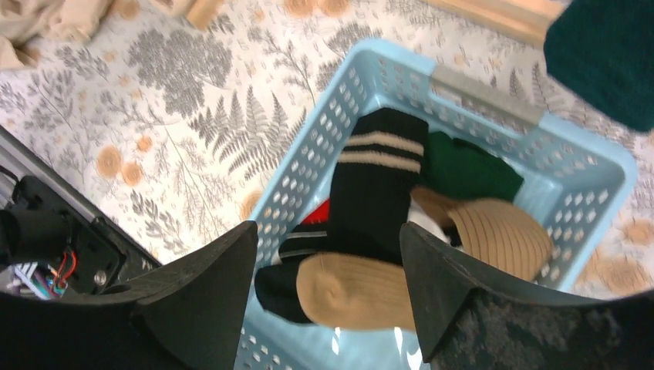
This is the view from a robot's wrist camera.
The blue basket at x=575, y=167 vs. the tan-brown sock at x=352, y=292 — which is nearer the gripper? The tan-brown sock
